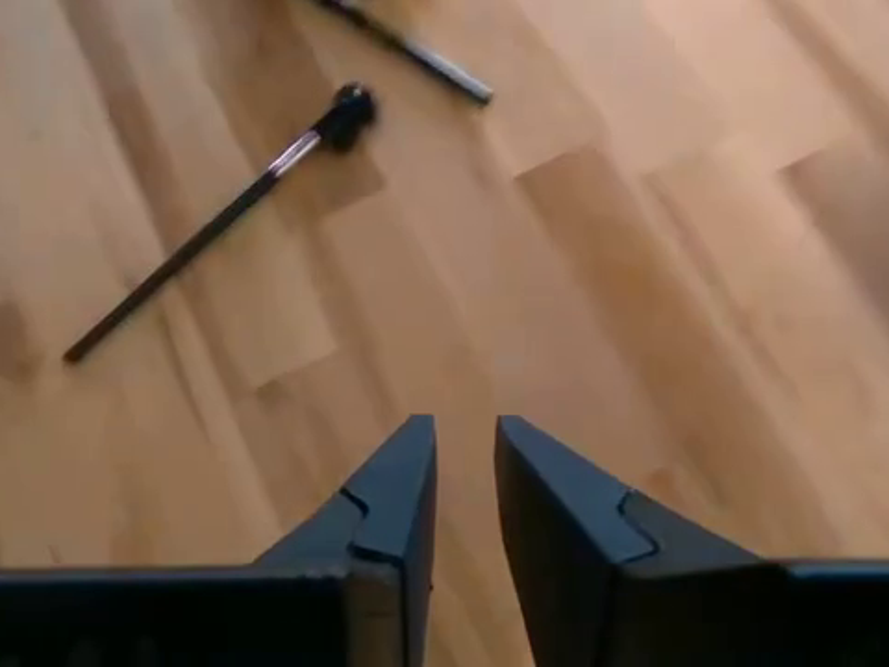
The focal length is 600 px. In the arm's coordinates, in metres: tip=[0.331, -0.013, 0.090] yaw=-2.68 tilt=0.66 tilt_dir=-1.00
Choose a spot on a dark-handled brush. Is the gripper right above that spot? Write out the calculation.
Dark-handled brush: pixel (350, 117)
Where the gripper would land: (470, 475)
Error right in the image ~ -0.043 m
Error up in the image ~ 0.133 m
Image right, in the arm's axes = (cos(yaw), sin(yaw)) = (cos(-2.68), sin(-2.68)) = (-0.895, -0.445)
Image up, in the arm's axes = (-sin(yaw), cos(yaw)) = (0.445, -0.895)
Move = error right * image right + error up * image up = -0.043 * (-0.895, -0.445) + 0.133 * (0.445, -0.895) = (0.098, -0.100) m
New position = tip + move = (0.331, -0.013) + (0.098, -0.100) = (0.429, -0.113) m
Length of the move = sqrt(0.098**2 + (-0.100)**2) = 0.140 m
Lined up (within 0.02 m)? 0.140 >= 0.02, so no
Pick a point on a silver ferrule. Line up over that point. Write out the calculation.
Silver ferrule: pixel (300, 149)
Where the gripper would land: (470, 475)
Error right in the image ~ -0.062 m
Error up in the image ~ 0.122 m
Image right, in the arm's axes = (cos(yaw), sin(yaw)) = (cos(-2.68), sin(-2.68)) = (-0.895, -0.445)
Image up, in the arm's axes = (-sin(yaw), cos(yaw)) = (0.445, -0.895)
Move = error right * image right + error up * image up = -0.062 * (-0.895, -0.445) + 0.122 * (0.445, -0.895) = (0.110, -0.082) m
New position = tip + move = (0.331, -0.013) + (0.110, -0.082) = (0.441, -0.095) m
Length of the move = sqrt(0.110**2 + (-0.082)**2) = 0.137 m
Lined up already (within 0.02 m)? 0.137 >= 0.02, so no
